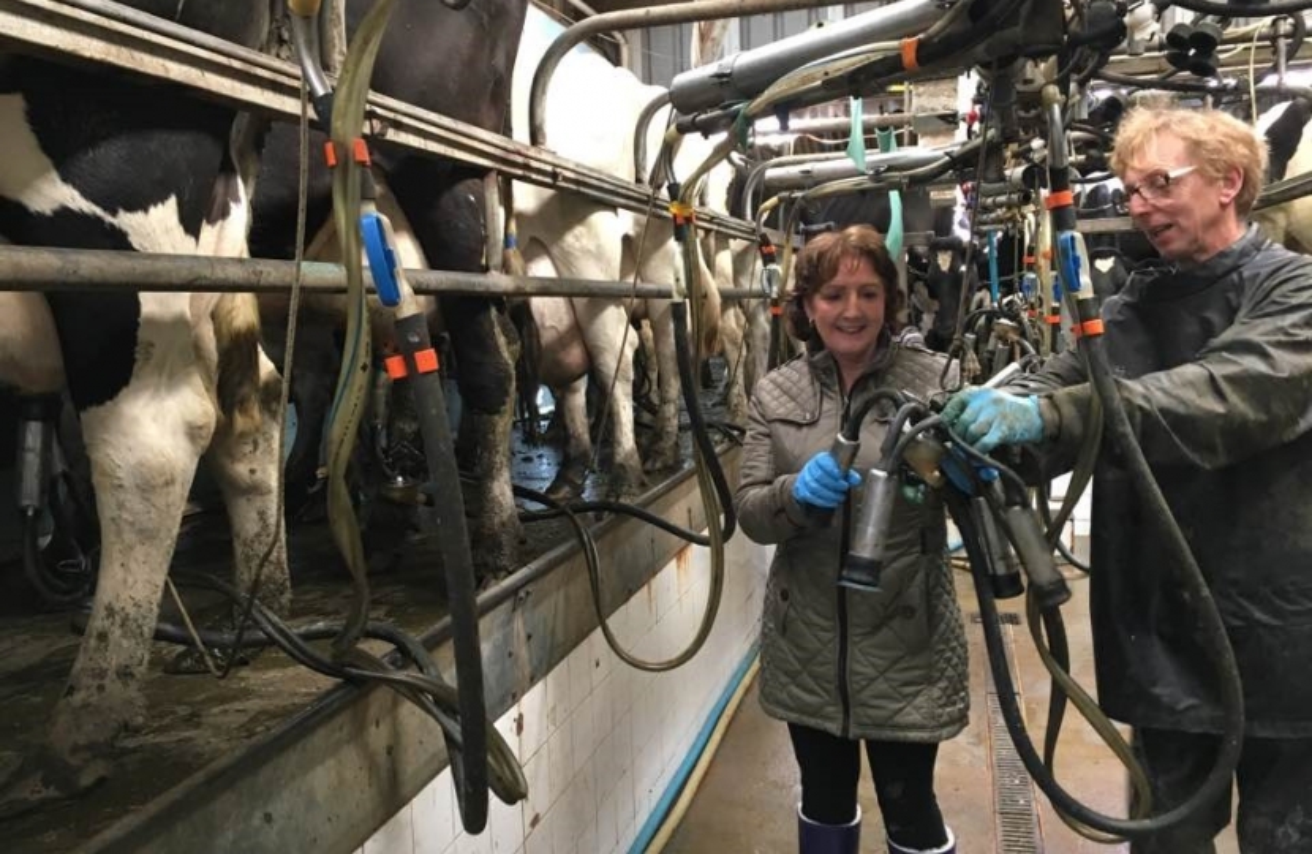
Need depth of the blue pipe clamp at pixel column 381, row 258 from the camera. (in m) 1.54
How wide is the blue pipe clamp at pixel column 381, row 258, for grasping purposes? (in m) 0.04
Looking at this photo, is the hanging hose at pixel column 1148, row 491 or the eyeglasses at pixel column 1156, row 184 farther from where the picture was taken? eyeglasses
